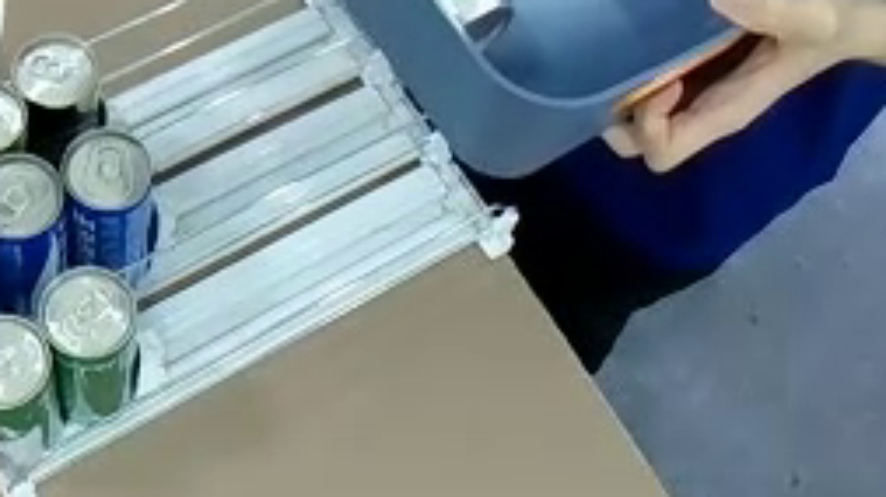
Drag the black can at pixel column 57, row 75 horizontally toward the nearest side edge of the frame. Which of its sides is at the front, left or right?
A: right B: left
B
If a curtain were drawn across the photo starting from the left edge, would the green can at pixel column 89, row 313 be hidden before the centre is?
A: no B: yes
B
